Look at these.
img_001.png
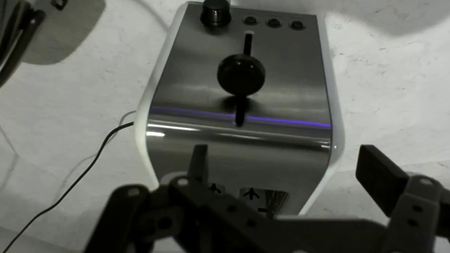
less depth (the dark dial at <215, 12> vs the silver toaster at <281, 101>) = silver toaster
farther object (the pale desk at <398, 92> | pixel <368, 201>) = pixel <368, 201>
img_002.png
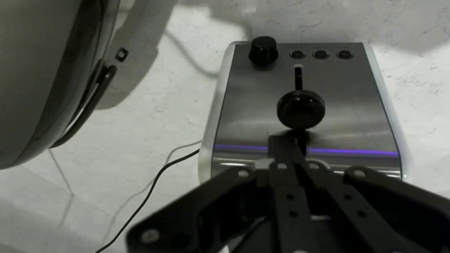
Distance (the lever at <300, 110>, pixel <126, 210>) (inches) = 26.7
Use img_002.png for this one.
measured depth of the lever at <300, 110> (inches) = 7.4
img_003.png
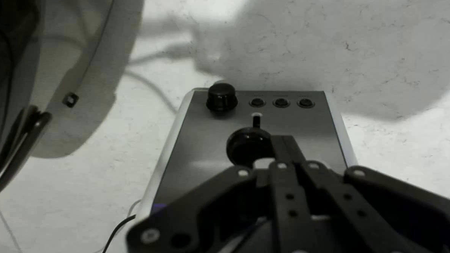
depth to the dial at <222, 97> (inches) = 9.6
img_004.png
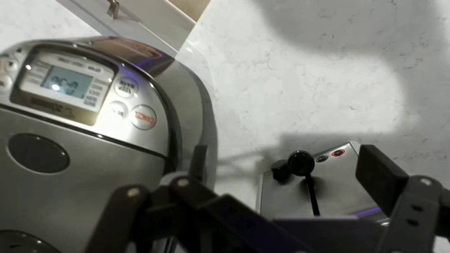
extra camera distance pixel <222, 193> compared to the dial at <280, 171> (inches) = 4.0
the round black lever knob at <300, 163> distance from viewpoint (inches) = 13.1
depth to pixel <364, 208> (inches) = 9.9
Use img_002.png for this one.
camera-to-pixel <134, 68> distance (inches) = 14.9
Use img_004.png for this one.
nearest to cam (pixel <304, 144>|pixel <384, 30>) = pixel <384, 30>
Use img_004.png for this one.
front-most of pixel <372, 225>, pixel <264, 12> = pixel <372, 225>
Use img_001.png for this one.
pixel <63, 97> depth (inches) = 18.7
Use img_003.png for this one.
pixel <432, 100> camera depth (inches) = 11.5
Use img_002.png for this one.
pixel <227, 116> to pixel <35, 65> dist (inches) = 5.1
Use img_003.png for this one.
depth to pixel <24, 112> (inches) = 7.1
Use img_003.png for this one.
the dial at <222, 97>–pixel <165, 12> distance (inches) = 3.9
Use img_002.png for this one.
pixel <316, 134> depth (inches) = 8.1
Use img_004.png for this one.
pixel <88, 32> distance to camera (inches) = 15.5
